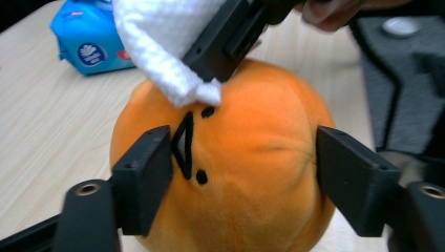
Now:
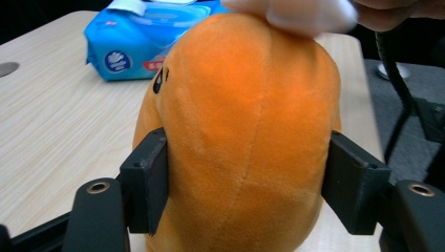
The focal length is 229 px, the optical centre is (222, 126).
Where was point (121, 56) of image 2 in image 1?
[93, 48]
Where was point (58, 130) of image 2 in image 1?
[40, 132]
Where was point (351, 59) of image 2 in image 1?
hidden
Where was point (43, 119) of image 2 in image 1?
[25, 122]
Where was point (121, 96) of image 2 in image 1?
[100, 90]
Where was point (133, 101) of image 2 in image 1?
[113, 94]
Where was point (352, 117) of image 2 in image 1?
[339, 89]
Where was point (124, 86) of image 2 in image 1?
[103, 79]
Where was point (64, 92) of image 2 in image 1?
[44, 92]
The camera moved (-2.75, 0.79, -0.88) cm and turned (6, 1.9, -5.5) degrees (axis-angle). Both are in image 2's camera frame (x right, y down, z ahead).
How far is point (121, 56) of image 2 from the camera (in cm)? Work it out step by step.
Same point in image 1: (93, 48)
Lens distortion: small
Corrected for the turn = (93, 48) rotated by (-6, -1.9, 5.5) degrees = (94, 61)
Shift in x = 94 − 121 = -27 px
Pixels from centre = 94 − 222 = -128 px
Depth = (focal length × move right − pixels from centre × move ahead) ÷ shift = (229 × (-2.75) − (-128) × (-0.88)) ÷ (-27) = (-629.75 − 112.64) ÷ (-27) = -742.39 ÷ (-27) = 27.5 cm
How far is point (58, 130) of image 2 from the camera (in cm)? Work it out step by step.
Same point in image 1: (40, 132)
Lens distortion: small
Corrected for the turn = (40, 132) rotated by (-6, -1.9, 5.5) degrees = (26, 138)
Shift in x = 26 − 58 = -32 px
Pixels from centre = 26 − 222 = -196 px
Depth = (focal length × move right − pixels from centre × move ahead) ÷ shift = (229 × (-2.75) − (-196) × (-0.88)) ÷ (-32) = (-629.75 − 172.48) ÷ (-32) = -802.23 ÷ (-32) = 25.1 cm
